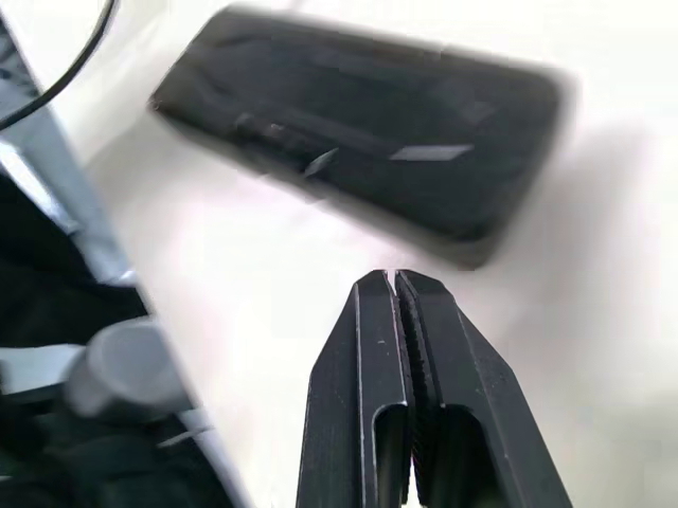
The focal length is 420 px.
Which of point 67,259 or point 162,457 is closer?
point 162,457

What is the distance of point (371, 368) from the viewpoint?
63 mm

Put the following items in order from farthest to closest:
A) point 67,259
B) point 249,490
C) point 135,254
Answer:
point 67,259 > point 135,254 > point 249,490

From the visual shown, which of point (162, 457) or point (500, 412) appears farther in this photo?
point (162, 457)

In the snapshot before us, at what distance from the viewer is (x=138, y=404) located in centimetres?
36.3

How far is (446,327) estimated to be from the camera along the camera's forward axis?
0.070 metres

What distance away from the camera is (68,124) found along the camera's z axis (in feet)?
0.948

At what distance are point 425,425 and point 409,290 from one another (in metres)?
0.026

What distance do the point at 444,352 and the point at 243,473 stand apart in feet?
0.444

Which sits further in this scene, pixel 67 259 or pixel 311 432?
pixel 67 259

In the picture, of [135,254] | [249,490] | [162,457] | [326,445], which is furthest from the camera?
[162,457]

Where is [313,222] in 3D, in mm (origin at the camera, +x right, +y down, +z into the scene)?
(-9, -13, 185)

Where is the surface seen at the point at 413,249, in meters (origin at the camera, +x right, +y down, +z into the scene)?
(0.030, -0.001, 0.159)

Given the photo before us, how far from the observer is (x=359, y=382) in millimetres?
61

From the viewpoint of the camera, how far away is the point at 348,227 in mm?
176

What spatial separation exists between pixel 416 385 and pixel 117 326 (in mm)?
395

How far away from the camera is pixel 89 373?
362mm

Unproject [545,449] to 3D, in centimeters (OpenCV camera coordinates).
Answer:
(2.8, 2.7, 5.5)

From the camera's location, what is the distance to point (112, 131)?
0.268m

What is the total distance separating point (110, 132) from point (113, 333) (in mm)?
198

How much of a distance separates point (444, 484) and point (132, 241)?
0.217 meters

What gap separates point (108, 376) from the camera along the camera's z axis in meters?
0.358
